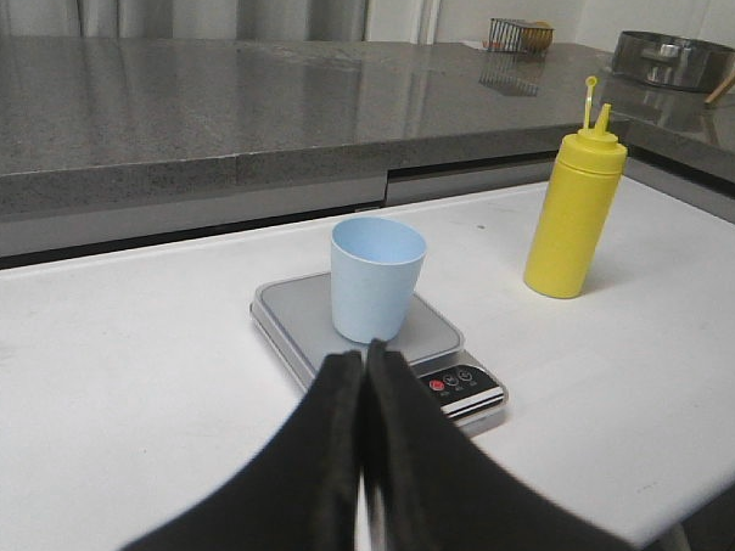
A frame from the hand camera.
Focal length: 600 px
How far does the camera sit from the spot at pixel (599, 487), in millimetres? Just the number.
426
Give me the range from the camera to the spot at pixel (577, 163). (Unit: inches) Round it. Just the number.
22
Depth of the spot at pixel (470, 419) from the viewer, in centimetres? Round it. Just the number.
45
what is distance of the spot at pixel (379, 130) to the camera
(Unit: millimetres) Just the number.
765
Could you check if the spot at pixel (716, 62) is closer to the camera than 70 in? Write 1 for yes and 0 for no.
1
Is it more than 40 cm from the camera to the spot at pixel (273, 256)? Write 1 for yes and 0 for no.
1
